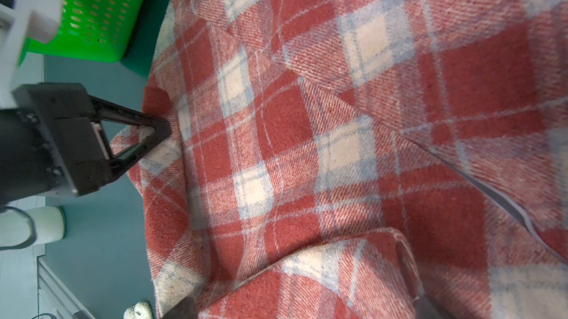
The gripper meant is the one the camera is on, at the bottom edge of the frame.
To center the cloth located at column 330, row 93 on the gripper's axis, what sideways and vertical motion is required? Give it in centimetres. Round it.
The in-plane displacement from the gripper axis to the cloth located at column 330, row 93 amounts to 2 cm to the right and 7 cm up.
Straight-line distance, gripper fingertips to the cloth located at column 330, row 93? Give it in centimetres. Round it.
I'd put it at 12 cm.
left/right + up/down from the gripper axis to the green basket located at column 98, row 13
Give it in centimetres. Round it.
It needs 21 cm to the left and 13 cm up.
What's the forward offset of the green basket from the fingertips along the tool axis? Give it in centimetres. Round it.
Approximately 22 cm.
